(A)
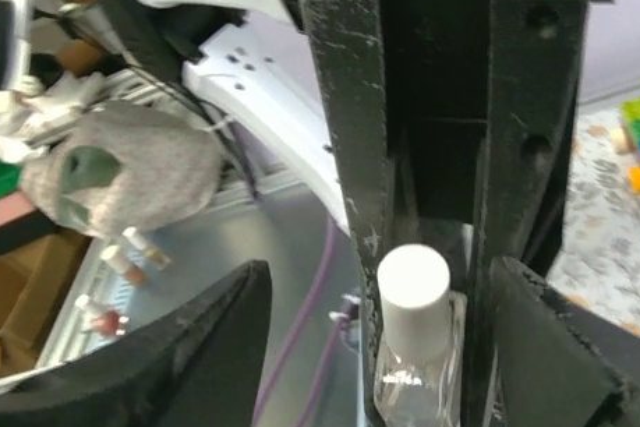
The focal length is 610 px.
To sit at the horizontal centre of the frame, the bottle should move left.
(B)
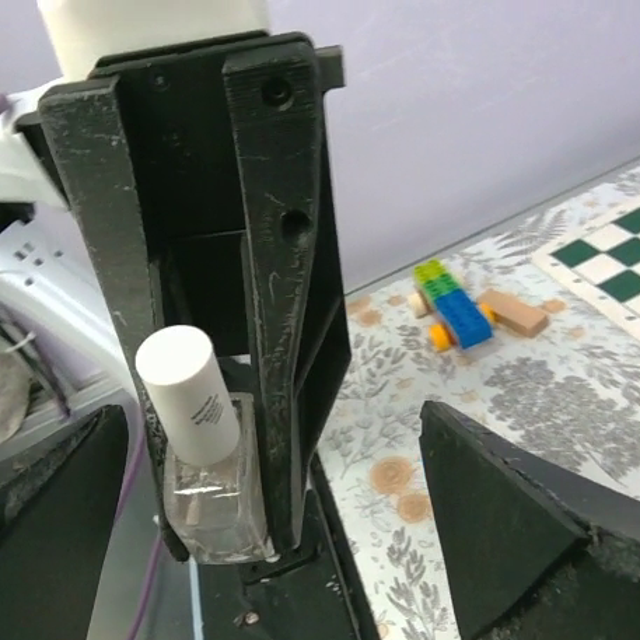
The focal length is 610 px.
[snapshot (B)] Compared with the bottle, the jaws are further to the right in the image.
